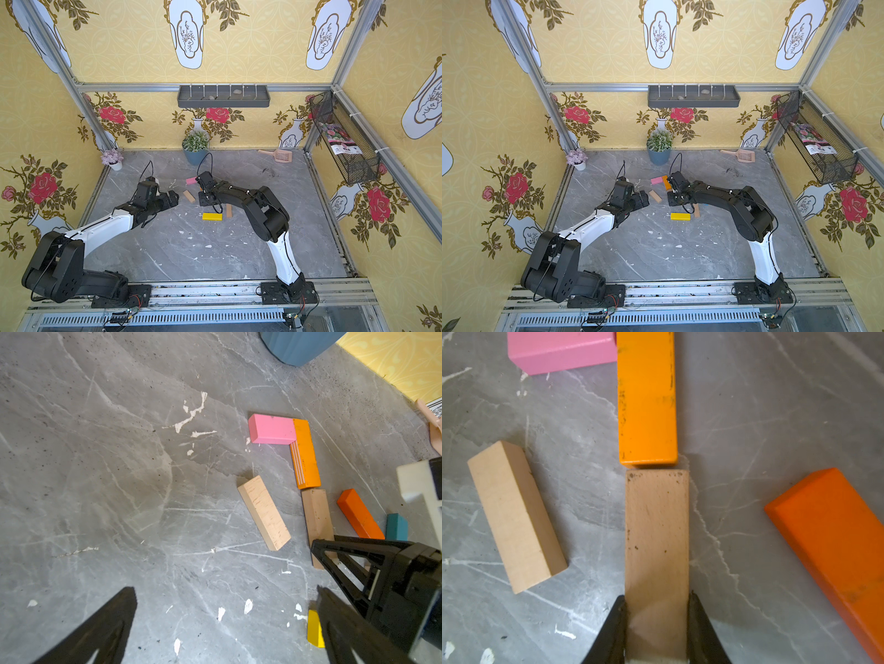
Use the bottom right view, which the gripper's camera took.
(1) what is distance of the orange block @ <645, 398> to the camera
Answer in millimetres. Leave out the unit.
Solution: 89
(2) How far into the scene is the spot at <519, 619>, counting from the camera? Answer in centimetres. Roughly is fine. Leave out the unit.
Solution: 11
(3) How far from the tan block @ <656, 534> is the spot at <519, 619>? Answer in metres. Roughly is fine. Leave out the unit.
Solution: 0.11
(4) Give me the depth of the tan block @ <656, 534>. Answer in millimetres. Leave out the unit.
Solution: 83
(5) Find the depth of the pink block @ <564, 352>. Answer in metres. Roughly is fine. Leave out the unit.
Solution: 0.10
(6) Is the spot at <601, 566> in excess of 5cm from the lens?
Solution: Yes.
